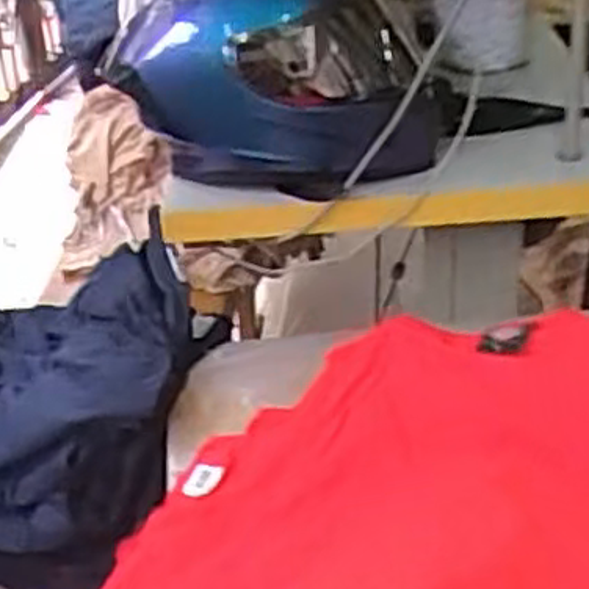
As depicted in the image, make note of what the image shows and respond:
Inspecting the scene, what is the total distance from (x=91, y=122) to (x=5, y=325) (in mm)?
498

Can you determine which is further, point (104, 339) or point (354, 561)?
point (104, 339)

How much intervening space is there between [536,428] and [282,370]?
1.317 feet

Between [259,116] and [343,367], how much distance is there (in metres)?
0.337

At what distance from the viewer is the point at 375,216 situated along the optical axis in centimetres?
111.7

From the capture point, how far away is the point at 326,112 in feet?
3.483

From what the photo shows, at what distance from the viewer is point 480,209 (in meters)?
1.094

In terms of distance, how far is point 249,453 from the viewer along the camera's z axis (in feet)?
2.636

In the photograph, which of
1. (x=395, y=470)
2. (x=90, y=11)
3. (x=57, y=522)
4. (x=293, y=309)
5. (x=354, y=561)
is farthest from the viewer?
(x=90, y=11)

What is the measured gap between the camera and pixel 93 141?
5.399 feet

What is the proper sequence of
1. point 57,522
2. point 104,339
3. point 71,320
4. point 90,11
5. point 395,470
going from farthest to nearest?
point 90,11 > point 71,320 > point 104,339 > point 57,522 > point 395,470

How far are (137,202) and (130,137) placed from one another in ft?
0.332

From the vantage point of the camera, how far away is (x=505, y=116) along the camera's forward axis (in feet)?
3.991

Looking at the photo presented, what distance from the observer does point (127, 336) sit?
103.6 centimetres

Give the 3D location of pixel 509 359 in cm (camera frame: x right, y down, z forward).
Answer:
(15.8, 4.9, 75.2)

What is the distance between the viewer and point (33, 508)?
96.3 centimetres

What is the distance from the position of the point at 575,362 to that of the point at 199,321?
50.3 centimetres

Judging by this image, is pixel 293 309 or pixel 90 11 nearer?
pixel 293 309

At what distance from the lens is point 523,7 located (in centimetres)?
135.2

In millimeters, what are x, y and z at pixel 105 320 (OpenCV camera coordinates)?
(-200, 28, 1061)

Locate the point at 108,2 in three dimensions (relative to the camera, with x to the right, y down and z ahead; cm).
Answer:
(-43.2, -67.1, 239.3)

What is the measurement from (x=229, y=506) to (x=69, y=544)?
27.5cm

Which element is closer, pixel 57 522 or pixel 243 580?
pixel 243 580
